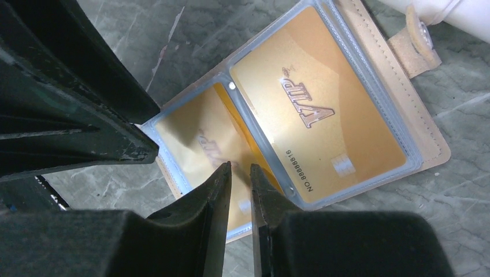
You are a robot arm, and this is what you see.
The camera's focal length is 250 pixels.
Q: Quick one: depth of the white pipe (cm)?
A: 8.9 centimeters.
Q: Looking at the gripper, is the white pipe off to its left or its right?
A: Right.
